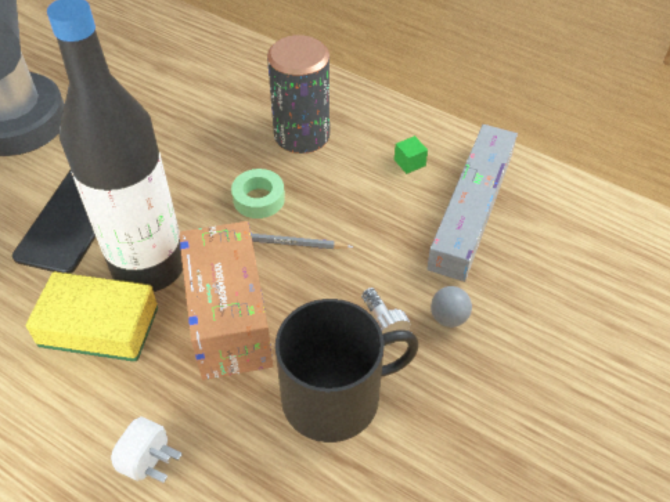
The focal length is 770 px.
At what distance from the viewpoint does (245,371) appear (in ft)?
2.360

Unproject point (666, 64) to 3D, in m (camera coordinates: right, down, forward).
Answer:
(1.004, -0.566, 2.311)

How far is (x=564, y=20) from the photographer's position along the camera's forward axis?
2.453 meters

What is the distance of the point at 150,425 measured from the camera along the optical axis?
0.648 m

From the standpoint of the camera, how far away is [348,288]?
782mm

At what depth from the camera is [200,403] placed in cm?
70.2

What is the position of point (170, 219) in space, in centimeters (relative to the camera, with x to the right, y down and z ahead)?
(-15.5, -3.0, 73.6)

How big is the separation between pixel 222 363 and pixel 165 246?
0.129m

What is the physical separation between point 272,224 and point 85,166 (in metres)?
0.240

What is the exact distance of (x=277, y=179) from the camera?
851mm

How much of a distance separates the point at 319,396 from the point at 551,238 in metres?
0.348

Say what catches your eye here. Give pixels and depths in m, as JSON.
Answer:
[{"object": "pencil", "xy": [298, 241], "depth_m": 0.809}, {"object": "mug", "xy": [334, 360], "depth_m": 0.725}, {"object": "block", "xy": [410, 155], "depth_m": 0.862}, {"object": "box", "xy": [224, 300], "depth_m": 0.687}]

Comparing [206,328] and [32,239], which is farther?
[32,239]

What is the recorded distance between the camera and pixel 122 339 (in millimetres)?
701

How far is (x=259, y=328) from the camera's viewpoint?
670mm

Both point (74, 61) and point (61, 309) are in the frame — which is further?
point (61, 309)

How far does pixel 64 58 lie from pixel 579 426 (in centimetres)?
52.8

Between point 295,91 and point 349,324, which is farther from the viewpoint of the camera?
point 295,91
